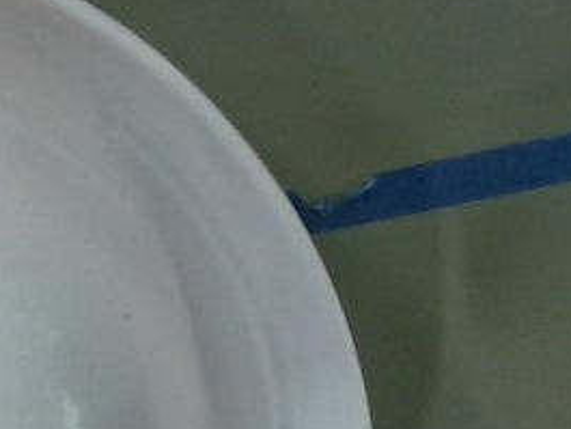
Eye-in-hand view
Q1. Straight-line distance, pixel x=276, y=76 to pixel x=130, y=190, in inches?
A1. 1.6 in

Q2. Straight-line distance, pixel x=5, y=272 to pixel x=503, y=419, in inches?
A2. 4.5 in

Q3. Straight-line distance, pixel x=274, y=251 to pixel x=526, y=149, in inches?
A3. 2.3 in

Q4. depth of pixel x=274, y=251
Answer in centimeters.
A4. 19.5 cm

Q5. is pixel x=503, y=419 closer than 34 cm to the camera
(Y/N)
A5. Y

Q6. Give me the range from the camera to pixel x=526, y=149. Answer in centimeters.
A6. 21.3 cm

